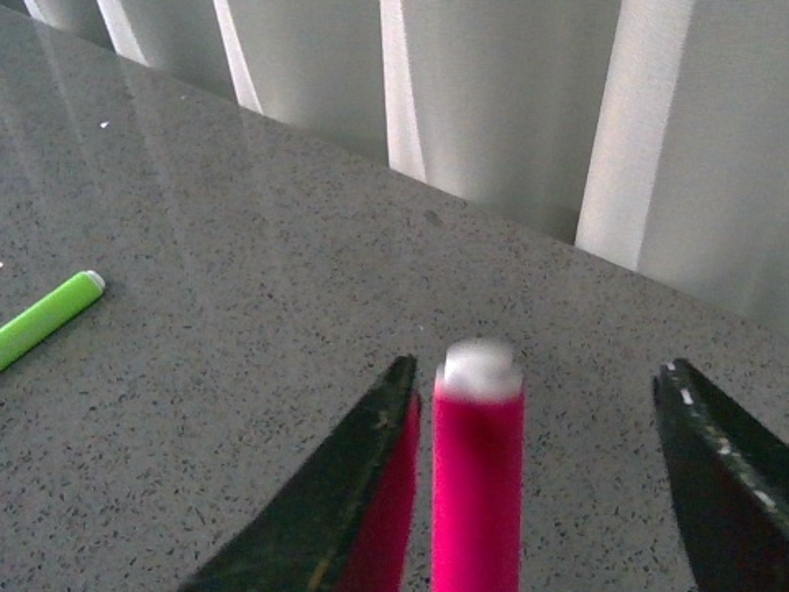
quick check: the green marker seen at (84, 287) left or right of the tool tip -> left
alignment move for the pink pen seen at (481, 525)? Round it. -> left by 1 cm / down by 2 cm
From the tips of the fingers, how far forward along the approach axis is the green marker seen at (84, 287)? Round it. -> 20 cm
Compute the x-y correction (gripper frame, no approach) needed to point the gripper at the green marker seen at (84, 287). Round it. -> left by 21 cm / down by 12 cm
